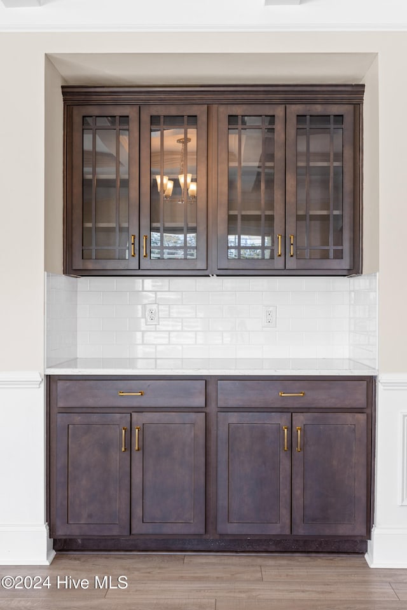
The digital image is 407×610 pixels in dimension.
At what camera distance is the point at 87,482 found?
2549mm

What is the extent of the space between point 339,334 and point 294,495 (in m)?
1.02

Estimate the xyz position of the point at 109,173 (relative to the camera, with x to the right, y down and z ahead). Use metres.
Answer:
(-0.51, -0.71, 2.77)

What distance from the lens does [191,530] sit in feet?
8.35

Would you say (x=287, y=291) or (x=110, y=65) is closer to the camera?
(x=110, y=65)

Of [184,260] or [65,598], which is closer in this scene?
[65,598]

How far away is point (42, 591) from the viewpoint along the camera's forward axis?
227cm

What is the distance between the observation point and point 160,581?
2342 millimetres

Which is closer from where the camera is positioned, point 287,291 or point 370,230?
point 370,230

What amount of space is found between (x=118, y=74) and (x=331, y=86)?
1.12 metres

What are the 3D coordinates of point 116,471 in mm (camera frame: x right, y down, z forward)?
(-432, 831, 2545)

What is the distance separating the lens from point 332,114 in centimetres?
273

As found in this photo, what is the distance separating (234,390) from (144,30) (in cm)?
180

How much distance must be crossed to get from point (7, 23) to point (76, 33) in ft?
1.11

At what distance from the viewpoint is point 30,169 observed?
8.29ft

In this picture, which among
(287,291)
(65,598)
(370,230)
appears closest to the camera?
(65,598)

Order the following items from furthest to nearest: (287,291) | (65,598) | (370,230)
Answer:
1. (287,291)
2. (370,230)
3. (65,598)

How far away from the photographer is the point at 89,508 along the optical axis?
2545 millimetres

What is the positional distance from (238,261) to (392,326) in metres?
0.85

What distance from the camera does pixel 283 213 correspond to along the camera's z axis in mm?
2736

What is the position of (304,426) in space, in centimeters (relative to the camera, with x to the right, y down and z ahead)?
(50, 60, 254)

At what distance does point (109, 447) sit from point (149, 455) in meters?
0.20

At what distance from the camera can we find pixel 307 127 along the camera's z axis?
2.73 meters
